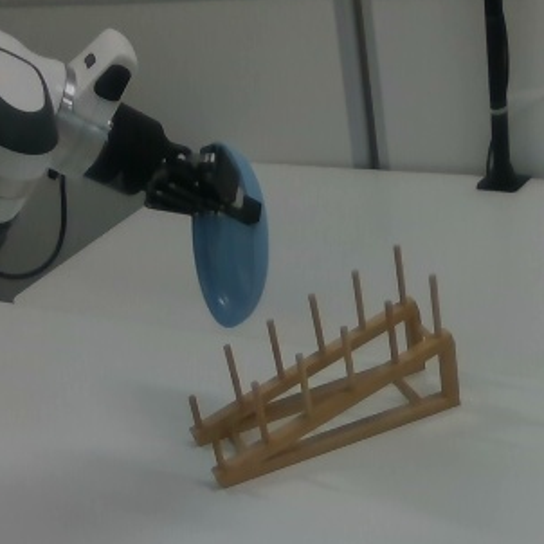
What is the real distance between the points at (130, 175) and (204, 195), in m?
0.080
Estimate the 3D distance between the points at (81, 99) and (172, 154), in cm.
9.9
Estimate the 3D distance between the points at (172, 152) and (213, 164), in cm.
4.0
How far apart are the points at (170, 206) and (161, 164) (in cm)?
8.5
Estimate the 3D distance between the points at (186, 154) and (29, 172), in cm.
18.6
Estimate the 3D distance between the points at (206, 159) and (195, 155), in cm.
1.2
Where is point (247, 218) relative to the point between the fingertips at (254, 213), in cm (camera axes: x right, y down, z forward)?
-0.7, 0.6, -0.2
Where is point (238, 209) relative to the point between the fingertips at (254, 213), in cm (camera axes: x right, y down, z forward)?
-1.4, 0.1, -2.4
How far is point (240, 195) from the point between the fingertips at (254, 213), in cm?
3.2
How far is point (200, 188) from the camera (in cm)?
104.1
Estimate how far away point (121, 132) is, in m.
0.965
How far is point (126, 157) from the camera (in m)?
0.973
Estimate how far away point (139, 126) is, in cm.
97.8
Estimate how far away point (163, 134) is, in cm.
99.4
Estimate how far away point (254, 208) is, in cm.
107.5
